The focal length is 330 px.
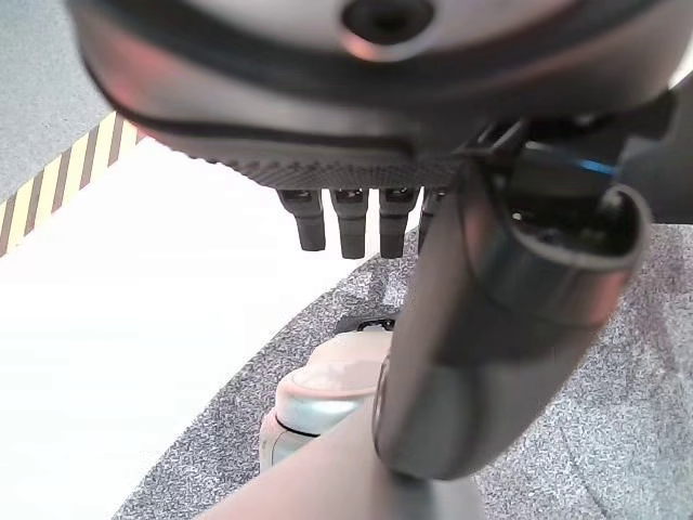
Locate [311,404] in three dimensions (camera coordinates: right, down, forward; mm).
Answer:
(-31, 76, 195)

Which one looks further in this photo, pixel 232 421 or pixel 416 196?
pixel 232 421

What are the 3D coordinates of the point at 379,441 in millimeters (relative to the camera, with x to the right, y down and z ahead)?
(5, 55, 110)

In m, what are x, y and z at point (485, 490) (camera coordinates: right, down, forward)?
(0.173, 0.306, 0.474)

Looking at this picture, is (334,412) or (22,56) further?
(22,56)

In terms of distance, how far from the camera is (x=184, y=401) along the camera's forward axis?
48.1 cm

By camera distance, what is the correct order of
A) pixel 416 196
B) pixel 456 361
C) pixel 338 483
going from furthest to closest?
pixel 416 196 > pixel 338 483 > pixel 456 361

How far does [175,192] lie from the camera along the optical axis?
527mm

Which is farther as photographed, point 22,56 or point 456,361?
point 22,56

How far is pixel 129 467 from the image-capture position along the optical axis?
470 millimetres

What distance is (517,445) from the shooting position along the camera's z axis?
1.583ft

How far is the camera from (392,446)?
0.332 ft

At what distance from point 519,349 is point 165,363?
1.805ft

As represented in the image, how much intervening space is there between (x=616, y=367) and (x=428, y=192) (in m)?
0.547

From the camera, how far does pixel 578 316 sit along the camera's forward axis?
0.179 feet

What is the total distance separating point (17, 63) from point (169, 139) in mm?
832

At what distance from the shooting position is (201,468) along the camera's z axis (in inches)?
18.54

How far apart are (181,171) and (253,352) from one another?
31.5 cm

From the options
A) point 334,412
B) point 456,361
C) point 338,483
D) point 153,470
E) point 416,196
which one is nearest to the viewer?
point 456,361

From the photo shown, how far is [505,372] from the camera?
0.064 metres

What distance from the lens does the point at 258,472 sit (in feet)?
1.542

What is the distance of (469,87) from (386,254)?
5.45 inches

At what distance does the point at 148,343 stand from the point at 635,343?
740mm
